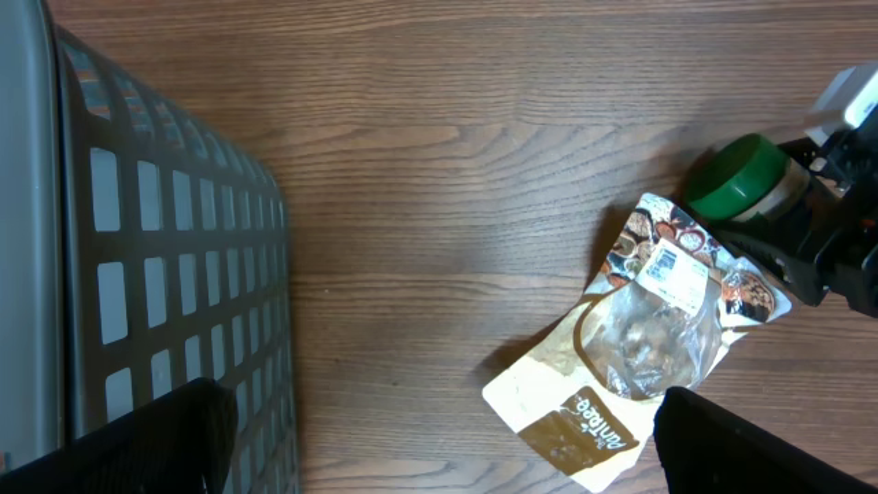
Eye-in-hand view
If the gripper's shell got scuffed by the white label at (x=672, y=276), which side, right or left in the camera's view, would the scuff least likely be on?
Left.
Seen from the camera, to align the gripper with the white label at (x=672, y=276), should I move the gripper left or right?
Right.
